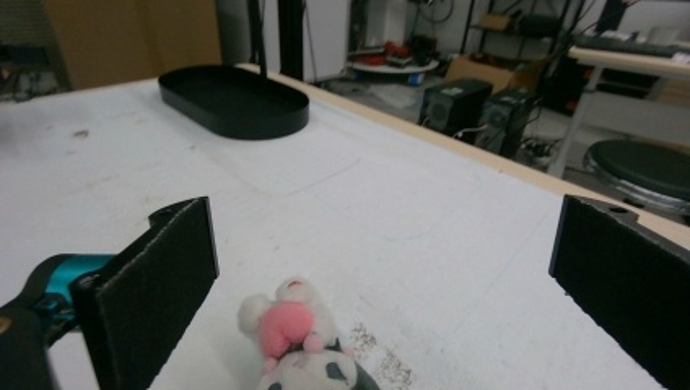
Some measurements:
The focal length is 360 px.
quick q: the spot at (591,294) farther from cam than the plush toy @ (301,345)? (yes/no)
no
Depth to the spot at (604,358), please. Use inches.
Its depth is about 8.9 inches.
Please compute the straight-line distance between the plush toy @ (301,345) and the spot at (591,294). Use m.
Estimated: 0.132 metres.
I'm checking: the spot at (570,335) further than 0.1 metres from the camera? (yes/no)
yes
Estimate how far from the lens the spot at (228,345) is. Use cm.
Approximately 22.2 centimetres.
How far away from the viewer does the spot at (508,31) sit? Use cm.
265.5 centimetres from the camera.
